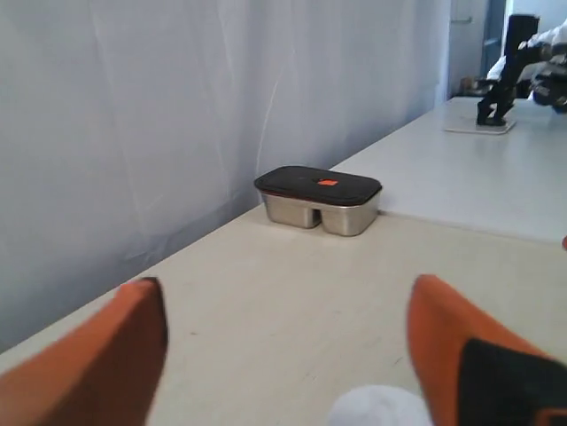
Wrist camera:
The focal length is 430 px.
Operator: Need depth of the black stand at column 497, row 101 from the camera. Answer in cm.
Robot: The black stand at column 497, row 101 sits about 127.2 cm away.
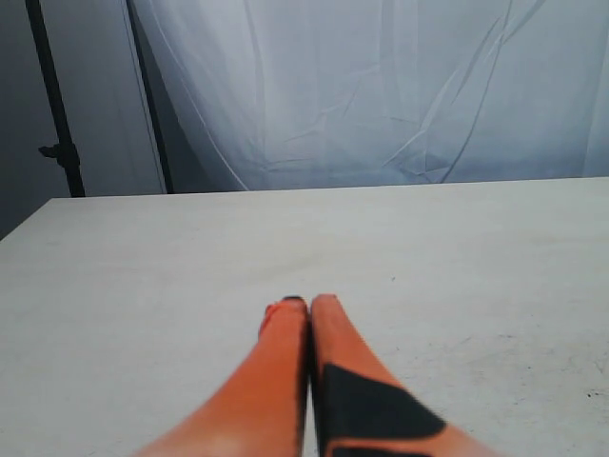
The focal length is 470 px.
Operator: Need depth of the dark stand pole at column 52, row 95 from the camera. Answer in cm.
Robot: The dark stand pole at column 52, row 95 sits about 73.0 cm away.
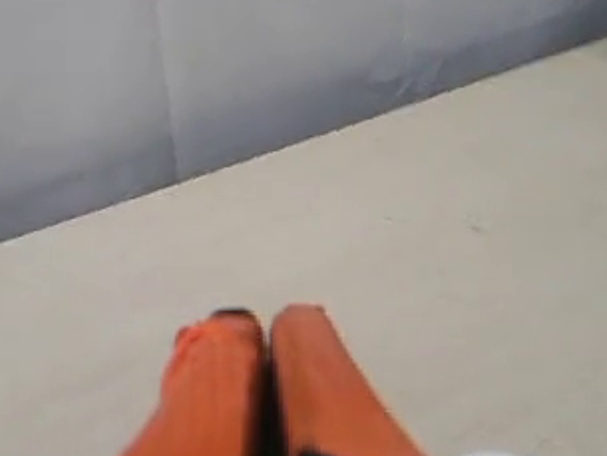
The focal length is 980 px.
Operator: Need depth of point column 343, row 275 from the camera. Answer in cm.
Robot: Point column 343, row 275 sits about 68.9 cm away.
